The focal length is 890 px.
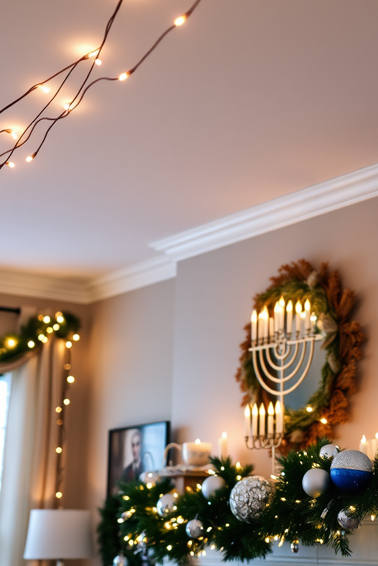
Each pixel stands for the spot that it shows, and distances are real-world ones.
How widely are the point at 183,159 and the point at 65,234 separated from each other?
4.38ft

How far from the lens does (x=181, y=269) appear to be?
508cm

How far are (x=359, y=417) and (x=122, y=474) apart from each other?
2119mm

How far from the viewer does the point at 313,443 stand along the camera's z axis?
3945 millimetres

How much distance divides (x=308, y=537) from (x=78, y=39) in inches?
77.2

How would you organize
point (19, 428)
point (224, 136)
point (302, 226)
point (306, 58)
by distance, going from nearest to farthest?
point (306, 58) → point (224, 136) → point (302, 226) → point (19, 428)

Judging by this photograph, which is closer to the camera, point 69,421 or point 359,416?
point 359,416

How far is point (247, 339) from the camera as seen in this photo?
4.46m

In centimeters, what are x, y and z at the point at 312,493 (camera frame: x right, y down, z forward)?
(45, 77, 325)

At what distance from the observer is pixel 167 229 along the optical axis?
492 cm

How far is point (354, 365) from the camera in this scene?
3815 millimetres

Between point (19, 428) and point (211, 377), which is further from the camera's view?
point (19, 428)

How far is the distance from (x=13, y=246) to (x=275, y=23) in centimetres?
288

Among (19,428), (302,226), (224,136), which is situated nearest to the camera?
(224,136)

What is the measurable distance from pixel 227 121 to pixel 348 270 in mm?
949

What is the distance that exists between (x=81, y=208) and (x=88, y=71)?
151 centimetres

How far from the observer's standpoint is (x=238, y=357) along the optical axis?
14.9 feet

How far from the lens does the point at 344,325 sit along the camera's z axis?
390cm

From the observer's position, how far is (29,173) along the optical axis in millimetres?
4085

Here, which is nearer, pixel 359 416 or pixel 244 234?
pixel 359 416

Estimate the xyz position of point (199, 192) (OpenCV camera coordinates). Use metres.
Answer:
(0.05, -0.44, 4.30)

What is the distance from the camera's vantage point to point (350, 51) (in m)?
2.95

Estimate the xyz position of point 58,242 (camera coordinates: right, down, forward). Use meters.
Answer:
(-0.76, -0.24, 5.20)
